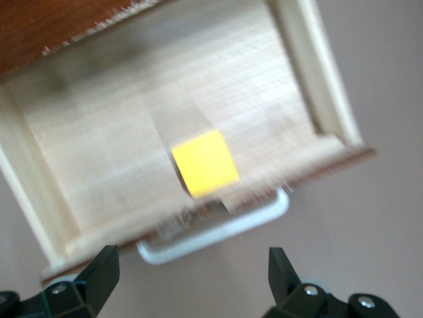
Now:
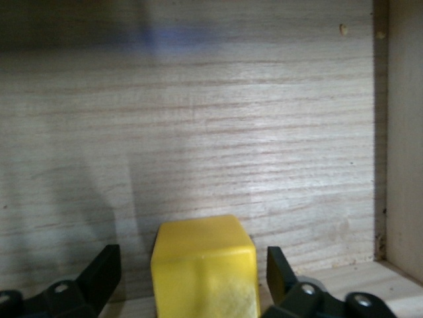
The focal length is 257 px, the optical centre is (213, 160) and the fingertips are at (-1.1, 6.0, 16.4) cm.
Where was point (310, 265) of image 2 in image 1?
[275, 151]
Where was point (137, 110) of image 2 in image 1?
[148, 90]
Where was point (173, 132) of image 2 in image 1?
[170, 96]
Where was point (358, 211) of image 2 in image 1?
[295, 110]
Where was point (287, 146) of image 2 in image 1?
[237, 84]
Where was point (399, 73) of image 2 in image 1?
[287, 20]
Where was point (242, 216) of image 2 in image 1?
[224, 132]
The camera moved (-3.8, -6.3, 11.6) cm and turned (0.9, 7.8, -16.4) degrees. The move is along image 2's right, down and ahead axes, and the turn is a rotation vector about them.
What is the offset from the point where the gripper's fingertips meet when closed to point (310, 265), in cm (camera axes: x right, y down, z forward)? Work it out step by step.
Match in image 1: (275, 151)
Lens distortion: small
Without the rotation = (275, 151) rotated by (-0.9, -7.8, 16.4) degrees = (239, 168)
Shift in y = 168 - 265 = -97 px
Pixels from centre = 168 - 160 = 8 px
Depth = (focal length * move down - pixels from centre * move ahead) / shift = (257 * (-6.3) - 8 * 11.6) / (-97) = (-1619.1 - 92.8) / (-97) = -1711.9 / (-97) = 17.6 cm
Right of the camera = (x - centre x) * depth / focal length = (310 - 213) * 17.6 / 257 = 6.6 cm
Down from the camera = (y - centre y) * depth / focal length = (265 - 160) * 17.6 / 257 = 7.2 cm
From the fingertips = (right, down, depth) - fingertips = (6.6, 7.2, 17.6) - (-1.1, 6.0, 16.4) = (7.7, 1.2, 1.2) cm
Between the fingers? no
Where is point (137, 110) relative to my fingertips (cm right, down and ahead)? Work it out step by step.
Match in image 1: (148, 90)
Lens distortion: small
Without the rotation = (148, 90) rotated by (-0.9, -7.8, 16.4) degrees = (133, 71)
Shift in y = 71 - 110 = -39 px
Pixels from centre = 71 - 160 = -89 px
Depth = (focal length * move down - pixels from centre * move ahead) / shift = (257 * (-6.3) - (-89) * 11.6) / (-39) = (-1619.1 - (-1032.4)) / (-39) = -586.7 / (-39) = 15.0 cm
Right of the camera = (x - centre x) * depth / focal length = (137 - 213) * 15.0 / 257 = -4.4 cm
Down from the camera = (y - centre y) * depth / focal length = (110 - 160) * 15.0 / 257 = -2.9 cm
From the fingertips = (right, down, depth) - fingertips = (-4.4, -2.9, 15.0) - (-1.1, 6.0, 16.4) = (-3.3, -8.9, -1.4) cm
Between the fingers? no
